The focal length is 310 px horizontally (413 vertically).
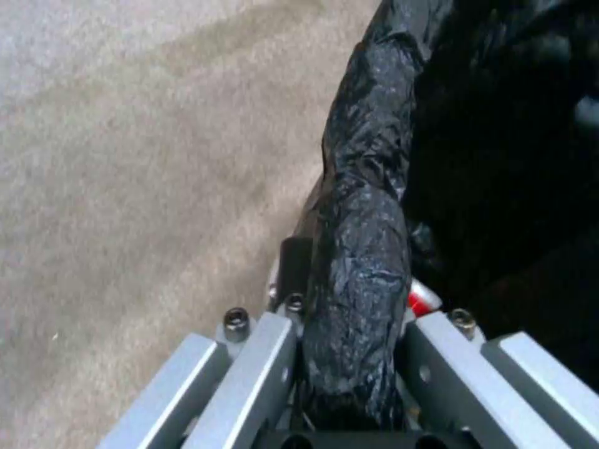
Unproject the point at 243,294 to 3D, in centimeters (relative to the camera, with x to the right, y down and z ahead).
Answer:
(-6.4, 5.7, 33.9)

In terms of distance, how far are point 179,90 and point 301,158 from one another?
0.537ft

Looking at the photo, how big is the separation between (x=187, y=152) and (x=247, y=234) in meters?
0.099

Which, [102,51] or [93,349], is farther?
[102,51]

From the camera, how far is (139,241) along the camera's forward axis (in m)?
0.310

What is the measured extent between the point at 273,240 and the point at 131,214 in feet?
0.504

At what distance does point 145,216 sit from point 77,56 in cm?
15.3

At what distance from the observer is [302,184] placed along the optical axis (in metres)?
0.405

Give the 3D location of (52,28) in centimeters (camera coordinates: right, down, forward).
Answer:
(-26.6, -15.8, 32.6)

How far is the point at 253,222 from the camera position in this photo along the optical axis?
14.33 inches

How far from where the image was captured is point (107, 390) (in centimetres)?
26.9

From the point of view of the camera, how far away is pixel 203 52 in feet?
1.290

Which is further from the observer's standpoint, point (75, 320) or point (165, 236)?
point (165, 236)

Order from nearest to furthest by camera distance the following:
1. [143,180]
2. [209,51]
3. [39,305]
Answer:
[39,305] → [143,180] → [209,51]

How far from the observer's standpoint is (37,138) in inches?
11.62

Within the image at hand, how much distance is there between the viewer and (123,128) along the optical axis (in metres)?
0.331

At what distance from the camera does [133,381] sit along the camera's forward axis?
28.0 centimetres

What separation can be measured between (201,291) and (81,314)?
0.106 metres

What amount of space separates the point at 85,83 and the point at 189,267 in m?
0.186

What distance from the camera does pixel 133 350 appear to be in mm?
284

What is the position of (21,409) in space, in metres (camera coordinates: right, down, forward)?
(-0.225, 0.111, 0.245)

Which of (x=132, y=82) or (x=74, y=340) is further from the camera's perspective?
(x=132, y=82)

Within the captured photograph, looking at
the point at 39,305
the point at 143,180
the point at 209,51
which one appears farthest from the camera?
the point at 209,51
